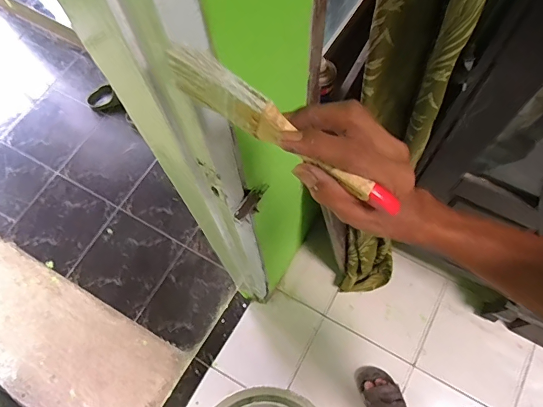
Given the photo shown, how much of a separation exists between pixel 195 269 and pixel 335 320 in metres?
0.524

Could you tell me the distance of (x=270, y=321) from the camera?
1.356 metres

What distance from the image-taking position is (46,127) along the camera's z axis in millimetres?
1754

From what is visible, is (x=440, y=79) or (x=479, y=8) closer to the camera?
(x=479, y=8)

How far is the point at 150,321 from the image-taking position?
4.723ft

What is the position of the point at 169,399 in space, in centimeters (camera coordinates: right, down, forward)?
(-32.0, 62.2, 131.5)

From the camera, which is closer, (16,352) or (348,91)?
(348,91)

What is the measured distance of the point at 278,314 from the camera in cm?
136.1

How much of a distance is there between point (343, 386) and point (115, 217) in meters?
1.007

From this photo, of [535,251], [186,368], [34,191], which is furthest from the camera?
[34,191]

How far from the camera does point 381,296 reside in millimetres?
1346

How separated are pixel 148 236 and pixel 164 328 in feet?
1.106

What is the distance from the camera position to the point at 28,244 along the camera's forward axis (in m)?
1.559

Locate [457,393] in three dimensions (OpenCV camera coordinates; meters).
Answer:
(0.588, 0.599, 1.285)

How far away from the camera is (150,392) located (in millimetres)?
1325

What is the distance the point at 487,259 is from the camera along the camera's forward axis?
0.343m

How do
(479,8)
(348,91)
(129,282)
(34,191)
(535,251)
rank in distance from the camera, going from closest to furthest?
(535,251) < (479,8) < (348,91) < (129,282) < (34,191)

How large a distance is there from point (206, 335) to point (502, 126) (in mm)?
1063

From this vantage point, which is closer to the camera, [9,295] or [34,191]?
[9,295]

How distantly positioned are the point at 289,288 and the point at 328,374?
29.6cm

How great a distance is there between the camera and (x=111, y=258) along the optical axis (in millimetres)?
1522

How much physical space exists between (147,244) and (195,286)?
0.793 feet

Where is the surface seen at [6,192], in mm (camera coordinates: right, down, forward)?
(-1046, -42, 1661)
